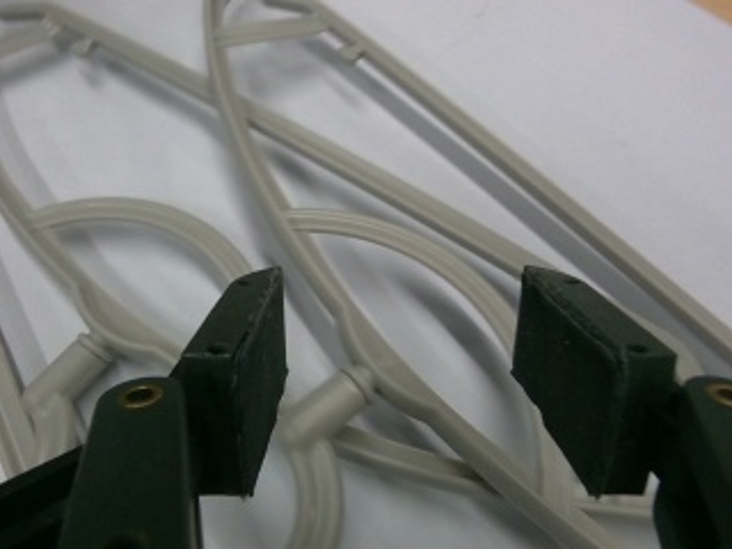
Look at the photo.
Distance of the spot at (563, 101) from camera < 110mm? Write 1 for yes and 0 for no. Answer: 0
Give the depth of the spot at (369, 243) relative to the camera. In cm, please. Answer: 19.1cm or so.
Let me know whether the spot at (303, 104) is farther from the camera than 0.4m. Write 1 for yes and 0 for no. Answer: 0
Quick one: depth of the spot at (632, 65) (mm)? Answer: I'd say 237mm.
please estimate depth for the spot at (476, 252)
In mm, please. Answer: The camera is 184mm from the spot at (476, 252).
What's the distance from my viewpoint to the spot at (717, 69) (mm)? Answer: It's roughly 235mm from the lens.
